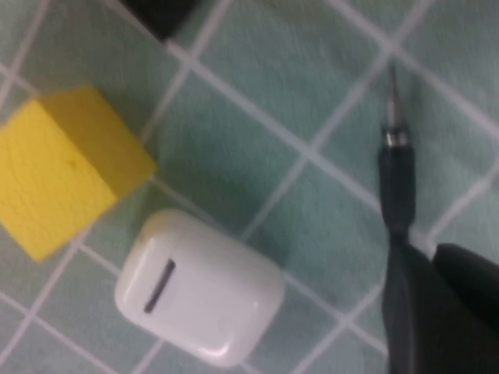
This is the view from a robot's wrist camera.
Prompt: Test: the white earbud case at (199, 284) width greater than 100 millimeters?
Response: Nope.

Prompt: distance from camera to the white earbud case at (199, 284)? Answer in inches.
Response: 6.7 inches.

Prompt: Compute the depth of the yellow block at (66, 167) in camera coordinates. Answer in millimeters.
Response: 155 millimeters.

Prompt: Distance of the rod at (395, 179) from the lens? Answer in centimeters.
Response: 17.1 centimeters.

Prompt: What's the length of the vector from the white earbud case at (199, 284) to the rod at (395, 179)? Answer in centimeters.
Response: 8.1 centimeters.

